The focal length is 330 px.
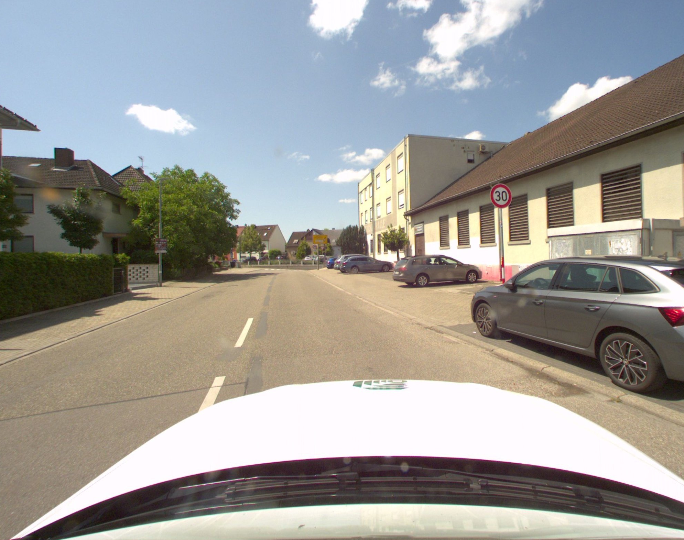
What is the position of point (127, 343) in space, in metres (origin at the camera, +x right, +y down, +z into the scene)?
(-4.15, 1.41, 7.12)

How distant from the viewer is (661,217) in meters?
8.62

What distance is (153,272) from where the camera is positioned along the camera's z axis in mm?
21486

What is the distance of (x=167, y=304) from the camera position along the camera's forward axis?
45.3ft

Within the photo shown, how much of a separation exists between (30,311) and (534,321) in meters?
13.7

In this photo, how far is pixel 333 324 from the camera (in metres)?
7.75

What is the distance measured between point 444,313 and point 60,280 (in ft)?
42.0

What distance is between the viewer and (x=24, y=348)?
7.35m

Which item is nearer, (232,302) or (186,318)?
(186,318)

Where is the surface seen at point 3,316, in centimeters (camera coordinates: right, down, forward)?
(-909, 122, 1017)

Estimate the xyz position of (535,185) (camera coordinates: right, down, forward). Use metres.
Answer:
(8.36, -3.59, 13.36)

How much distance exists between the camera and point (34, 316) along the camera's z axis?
11138 millimetres

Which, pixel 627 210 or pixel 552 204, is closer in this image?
pixel 627 210

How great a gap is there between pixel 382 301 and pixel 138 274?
16.9 metres

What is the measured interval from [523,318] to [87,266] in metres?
15.6

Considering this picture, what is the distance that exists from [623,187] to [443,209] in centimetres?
1216

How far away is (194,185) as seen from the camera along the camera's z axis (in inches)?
1060

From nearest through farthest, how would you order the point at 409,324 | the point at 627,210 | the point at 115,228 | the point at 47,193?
the point at 409,324, the point at 627,210, the point at 47,193, the point at 115,228

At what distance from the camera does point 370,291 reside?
1448cm

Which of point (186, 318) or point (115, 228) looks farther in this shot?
point (115, 228)

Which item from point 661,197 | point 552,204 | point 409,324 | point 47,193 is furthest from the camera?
point 47,193

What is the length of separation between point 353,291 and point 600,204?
9.84 metres

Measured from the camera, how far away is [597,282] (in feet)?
12.5
